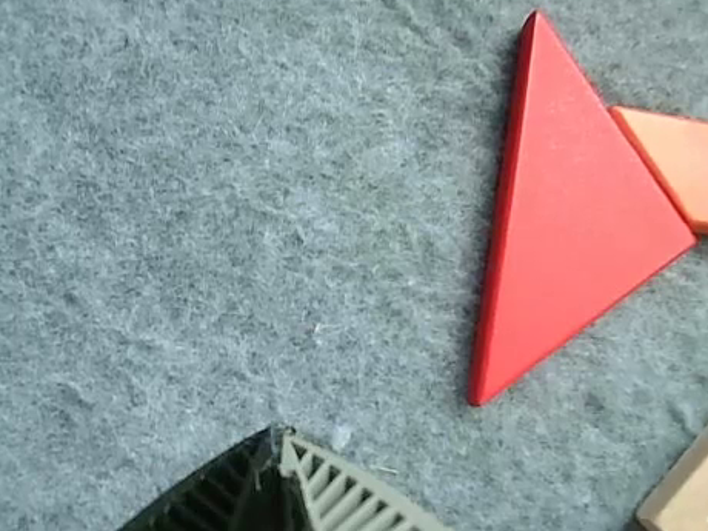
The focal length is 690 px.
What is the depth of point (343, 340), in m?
0.165
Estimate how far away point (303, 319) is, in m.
0.165
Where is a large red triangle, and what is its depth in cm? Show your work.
Location: (588, 227)
Edges: (497, 207), (693, 236)
Span in the image = √((693 − 497)² + (236 − 207)²) = 198 px
Physical span ≈ 4.7 cm
Depth = focal length × physical span ÷ span in the image = 690 × 4.7 ÷ 198 = 16.4 cm
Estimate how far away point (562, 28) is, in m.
0.174
